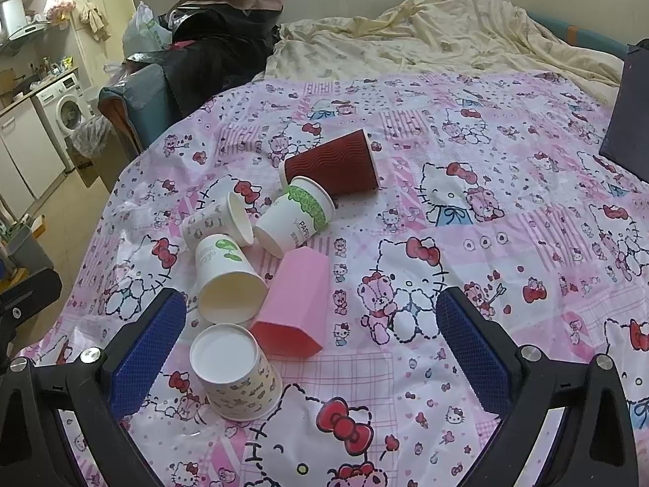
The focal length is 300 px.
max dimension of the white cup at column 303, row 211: 0.095 meters.
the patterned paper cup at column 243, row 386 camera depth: 0.184 meters.
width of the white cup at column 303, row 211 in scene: 0.058 meters.
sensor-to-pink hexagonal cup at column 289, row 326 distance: 0.224 meters.
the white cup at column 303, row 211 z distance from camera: 0.340 meters.
